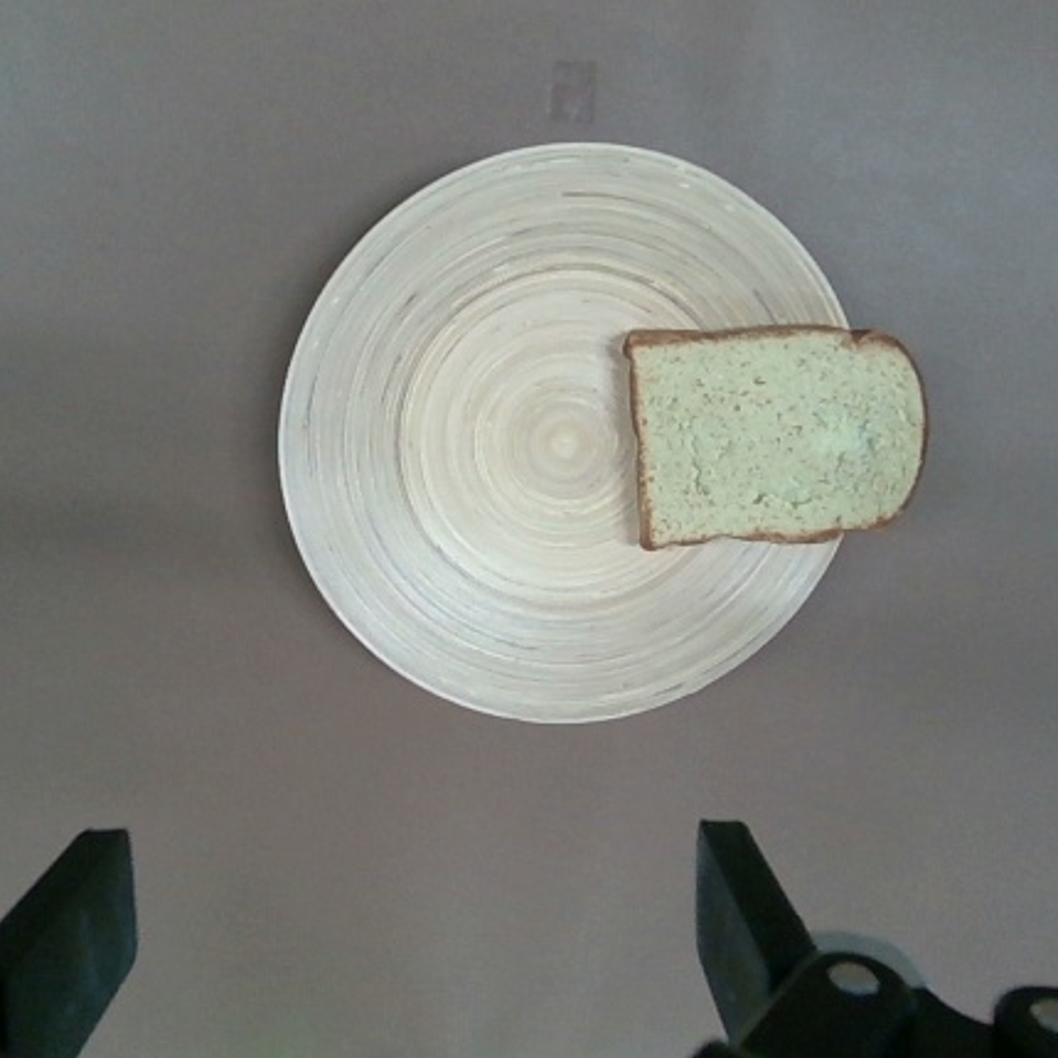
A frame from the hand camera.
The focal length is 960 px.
Checking: how far is the plate at (458, 449) from my camera right now? (Unit: centimeters) Digits only. 51.2
Measure the width of the bread at (781, 434) from the image. (Unit: centimeters) Digits only. 13.9
Checking: how far is the bread at (781, 434) from my camera right now? (Unit: centimeters) Digits only. 47.8
